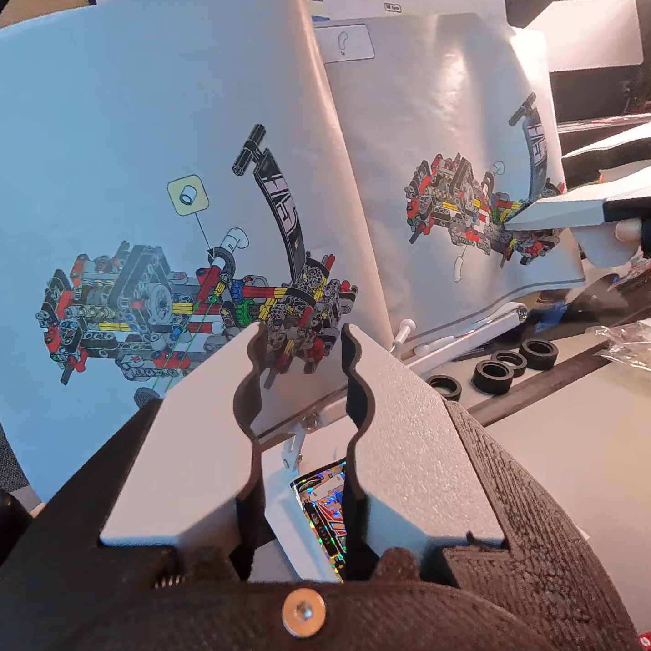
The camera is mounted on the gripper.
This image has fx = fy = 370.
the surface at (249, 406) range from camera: 10.0cm
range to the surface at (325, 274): 19.2cm
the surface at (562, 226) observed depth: 25.9cm
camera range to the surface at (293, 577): 27.2cm
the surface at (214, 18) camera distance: 16.7cm
